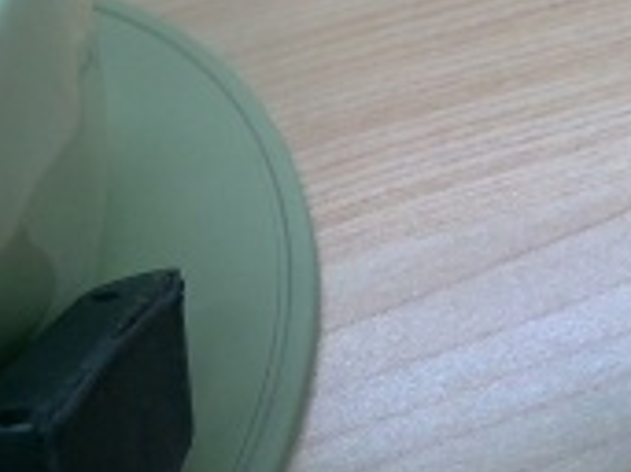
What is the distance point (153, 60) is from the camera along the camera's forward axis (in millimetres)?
156

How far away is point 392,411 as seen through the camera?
116 millimetres

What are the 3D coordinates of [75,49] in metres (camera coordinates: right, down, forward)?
(-0.023, -0.018, 0.082)

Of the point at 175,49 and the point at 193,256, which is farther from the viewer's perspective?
the point at 175,49

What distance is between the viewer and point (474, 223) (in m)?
0.132

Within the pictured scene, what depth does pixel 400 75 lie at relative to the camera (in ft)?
0.501

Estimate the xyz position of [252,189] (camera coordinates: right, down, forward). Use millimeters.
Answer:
(-10, -8, 137)

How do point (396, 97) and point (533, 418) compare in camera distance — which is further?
point (396, 97)

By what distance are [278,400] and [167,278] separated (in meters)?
0.033

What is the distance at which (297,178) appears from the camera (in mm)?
138

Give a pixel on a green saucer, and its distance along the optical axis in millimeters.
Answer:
(201, 204), 137 millimeters

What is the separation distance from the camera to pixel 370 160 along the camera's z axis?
142 mm

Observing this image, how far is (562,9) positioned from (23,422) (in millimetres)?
132

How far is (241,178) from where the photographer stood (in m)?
0.139

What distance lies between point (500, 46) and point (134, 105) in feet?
0.229

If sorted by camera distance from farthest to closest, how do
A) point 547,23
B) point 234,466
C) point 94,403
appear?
1. point 547,23
2. point 234,466
3. point 94,403

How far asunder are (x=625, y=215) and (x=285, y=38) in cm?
7.5

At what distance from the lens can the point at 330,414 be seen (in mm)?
117
